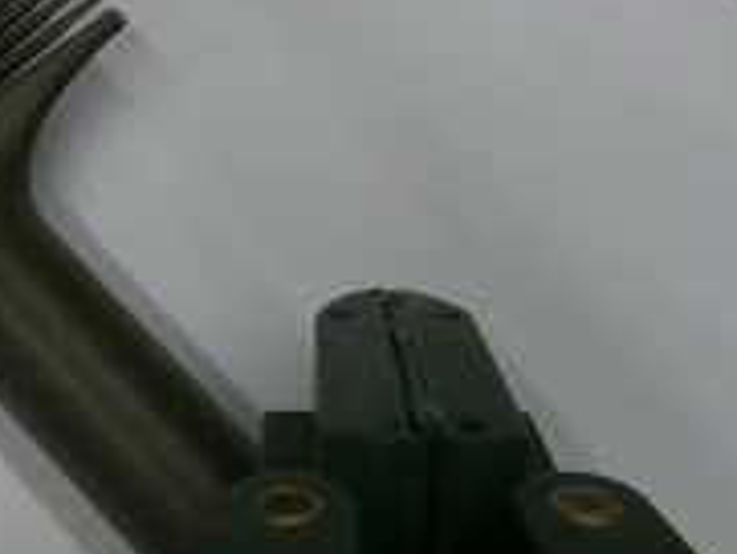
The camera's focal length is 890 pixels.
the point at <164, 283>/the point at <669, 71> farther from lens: point at <669, 71>
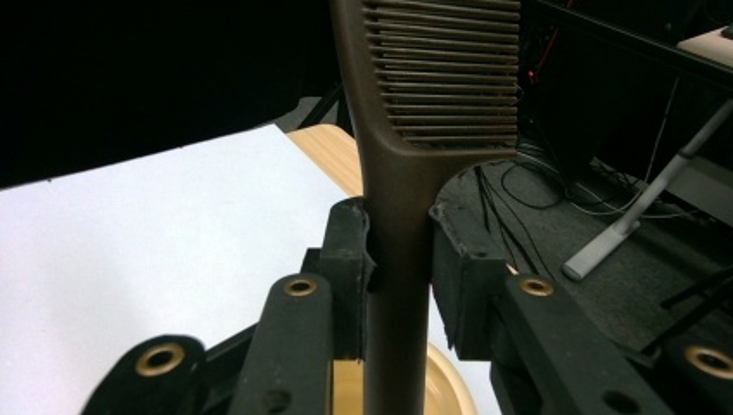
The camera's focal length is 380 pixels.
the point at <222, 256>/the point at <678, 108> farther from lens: point at <678, 108>
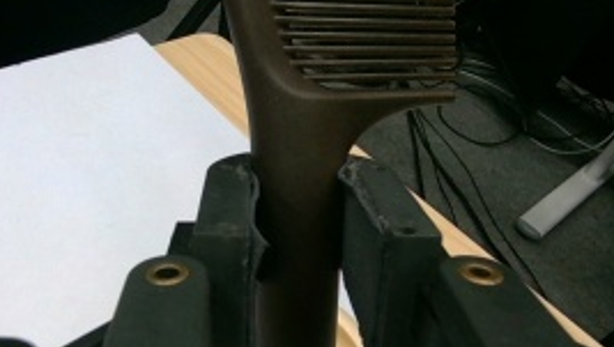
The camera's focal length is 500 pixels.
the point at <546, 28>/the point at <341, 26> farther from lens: point at <546, 28>
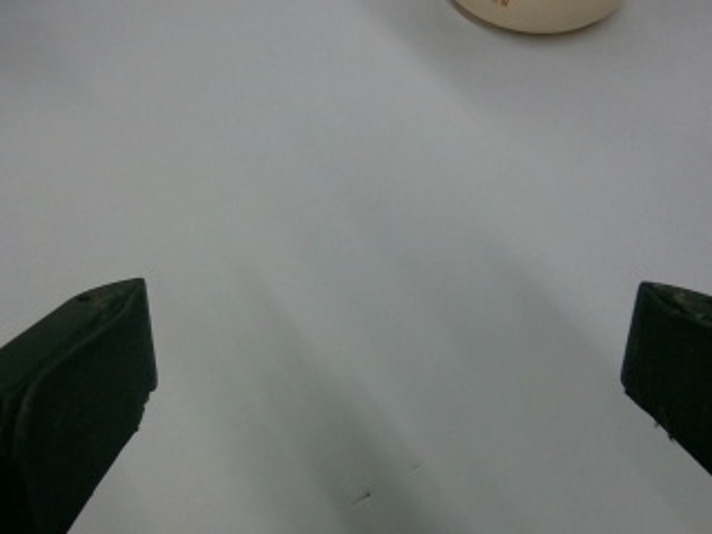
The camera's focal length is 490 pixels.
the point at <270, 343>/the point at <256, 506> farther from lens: point at <270, 343>
